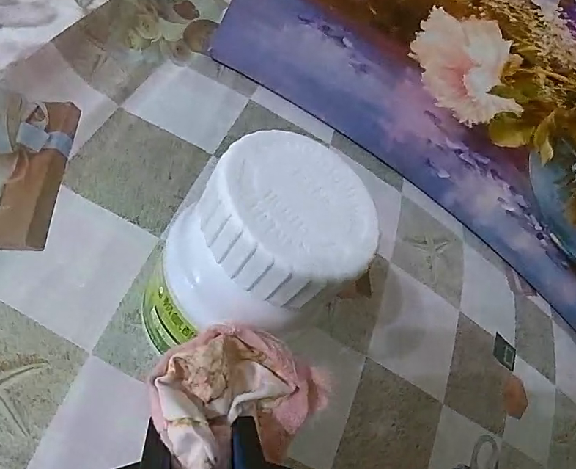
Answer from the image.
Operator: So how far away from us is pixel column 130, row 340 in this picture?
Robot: 0.178 m
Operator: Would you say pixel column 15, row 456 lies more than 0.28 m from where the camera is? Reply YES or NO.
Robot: NO
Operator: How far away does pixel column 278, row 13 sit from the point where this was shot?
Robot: 0.273 m
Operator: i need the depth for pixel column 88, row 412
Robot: 0.154 m
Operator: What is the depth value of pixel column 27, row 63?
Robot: 0.200 m
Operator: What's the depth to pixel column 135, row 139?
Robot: 0.234 m
